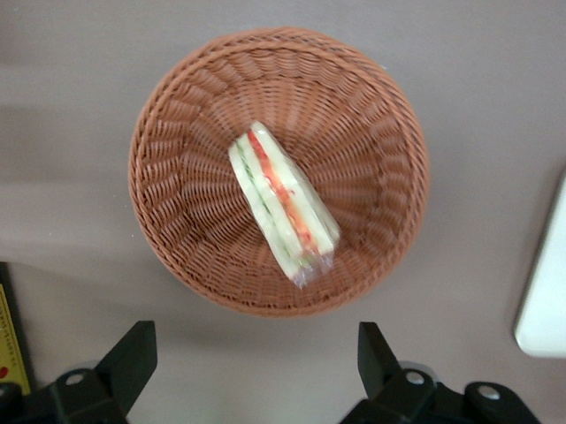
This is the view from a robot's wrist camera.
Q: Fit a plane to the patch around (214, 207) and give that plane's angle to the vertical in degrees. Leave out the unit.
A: 83
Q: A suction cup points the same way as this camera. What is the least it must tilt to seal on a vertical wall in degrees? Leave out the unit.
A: 69
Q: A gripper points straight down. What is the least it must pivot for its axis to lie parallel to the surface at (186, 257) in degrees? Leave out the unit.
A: 30
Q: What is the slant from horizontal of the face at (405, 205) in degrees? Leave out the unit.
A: 68
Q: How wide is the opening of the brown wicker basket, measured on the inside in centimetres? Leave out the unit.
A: 27.3
